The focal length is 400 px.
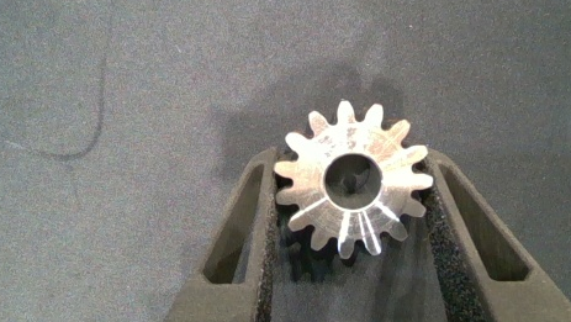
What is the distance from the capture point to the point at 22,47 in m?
0.132

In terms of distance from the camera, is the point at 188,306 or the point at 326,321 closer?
the point at 188,306

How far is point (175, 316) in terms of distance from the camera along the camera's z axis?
0.069 metres

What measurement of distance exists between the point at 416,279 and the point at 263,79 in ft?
0.273

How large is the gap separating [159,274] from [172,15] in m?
0.084

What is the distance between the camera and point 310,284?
13.4cm

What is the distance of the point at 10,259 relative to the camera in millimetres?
140

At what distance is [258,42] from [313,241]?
2.52 inches

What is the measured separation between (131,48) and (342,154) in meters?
0.076

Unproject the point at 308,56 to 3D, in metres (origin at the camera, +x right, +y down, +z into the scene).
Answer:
(0.007, -0.033, 0.126)

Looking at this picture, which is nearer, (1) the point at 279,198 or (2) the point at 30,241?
(1) the point at 279,198

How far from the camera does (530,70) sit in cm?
12.2

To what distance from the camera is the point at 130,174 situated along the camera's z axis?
5.28 inches

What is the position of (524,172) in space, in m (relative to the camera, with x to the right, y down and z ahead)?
(0.078, 0.004, 0.125)

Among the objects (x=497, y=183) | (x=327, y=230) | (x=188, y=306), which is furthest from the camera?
(x=497, y=183)

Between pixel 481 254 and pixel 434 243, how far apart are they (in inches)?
0.55

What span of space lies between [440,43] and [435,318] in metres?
0.091

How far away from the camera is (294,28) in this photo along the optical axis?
12.6 centimetres

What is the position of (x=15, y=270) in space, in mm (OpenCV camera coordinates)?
(-92, 38, 140)

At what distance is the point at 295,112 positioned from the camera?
0.421 feet

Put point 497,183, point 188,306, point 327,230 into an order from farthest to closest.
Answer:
1. point 497,183
2. point 327,230
3. point 188,306

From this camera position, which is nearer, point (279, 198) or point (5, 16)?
point (279, 198)

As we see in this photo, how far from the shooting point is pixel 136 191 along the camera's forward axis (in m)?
0.135
